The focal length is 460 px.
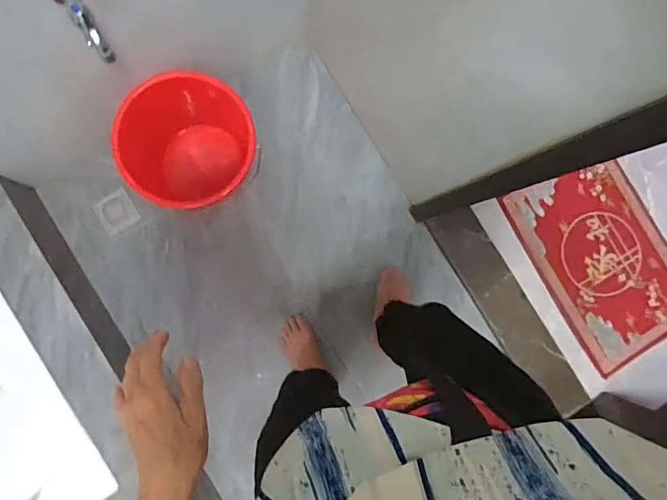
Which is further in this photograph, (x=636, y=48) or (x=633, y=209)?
(x=633, y=209)

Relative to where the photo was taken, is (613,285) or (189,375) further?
(613,285)

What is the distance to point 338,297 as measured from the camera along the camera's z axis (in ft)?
4.125

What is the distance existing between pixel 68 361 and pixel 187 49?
0.760 m

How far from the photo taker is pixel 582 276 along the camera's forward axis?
4.432 feet

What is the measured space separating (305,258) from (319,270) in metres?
0.051

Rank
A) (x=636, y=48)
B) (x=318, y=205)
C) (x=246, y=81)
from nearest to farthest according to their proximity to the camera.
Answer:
(x=636, y=48), (x=246, y=81), (x=318, y=205)

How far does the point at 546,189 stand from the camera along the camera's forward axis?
132.7cm

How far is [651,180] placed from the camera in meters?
1.394

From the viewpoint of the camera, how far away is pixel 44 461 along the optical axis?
1159 millimetres

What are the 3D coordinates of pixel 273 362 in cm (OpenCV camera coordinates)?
(-16.5, 30.3, 123.7)

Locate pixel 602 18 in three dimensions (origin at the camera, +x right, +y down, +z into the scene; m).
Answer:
(0.315, -0.273, 0.541)

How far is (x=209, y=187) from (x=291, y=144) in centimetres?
25.4

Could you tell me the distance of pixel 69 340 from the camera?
102.2cm

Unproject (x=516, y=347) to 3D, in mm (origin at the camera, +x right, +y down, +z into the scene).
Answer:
(520, 278, 1338)

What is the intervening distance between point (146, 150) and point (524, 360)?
115.8 cm

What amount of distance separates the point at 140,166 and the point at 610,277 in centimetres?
131.7

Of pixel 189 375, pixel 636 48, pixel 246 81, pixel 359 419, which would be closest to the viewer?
pixel 359 419

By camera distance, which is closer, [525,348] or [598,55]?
[598,55]

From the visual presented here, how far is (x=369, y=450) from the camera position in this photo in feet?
1.170

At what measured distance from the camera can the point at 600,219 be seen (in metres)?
1.359

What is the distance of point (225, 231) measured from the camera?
1253 millimetres

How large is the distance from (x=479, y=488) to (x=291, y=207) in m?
1.040
